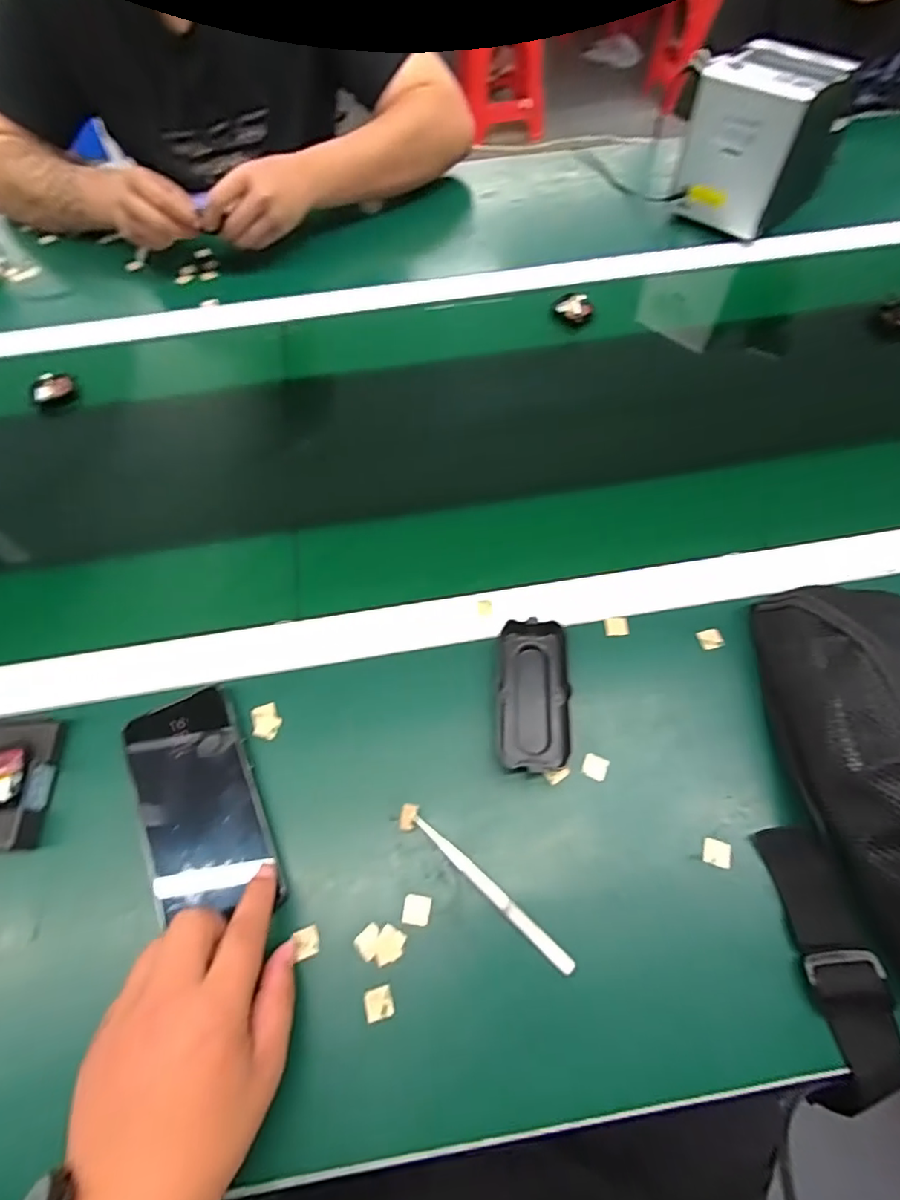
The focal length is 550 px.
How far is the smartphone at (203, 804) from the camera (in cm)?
38.4
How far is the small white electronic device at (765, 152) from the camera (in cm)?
66.8
